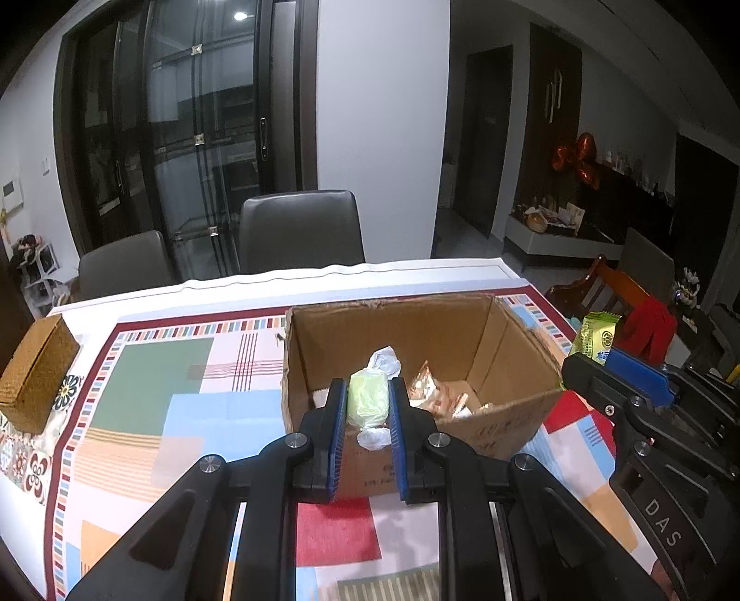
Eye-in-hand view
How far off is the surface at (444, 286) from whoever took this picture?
The surface at (444, 286) lies at roughly 59.4 centimetres from the camera.
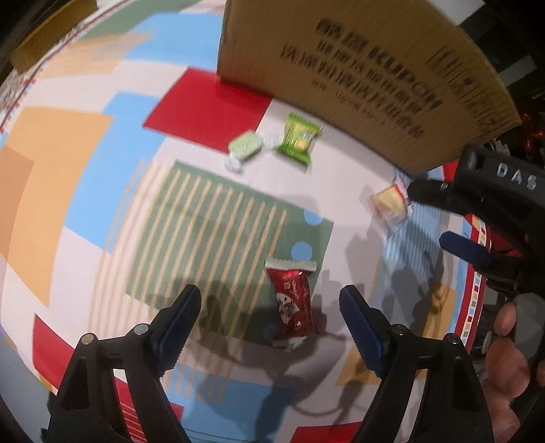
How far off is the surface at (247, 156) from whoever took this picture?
The surface at (247, 156) lies at roughly 15.1 centimetres from the camera.
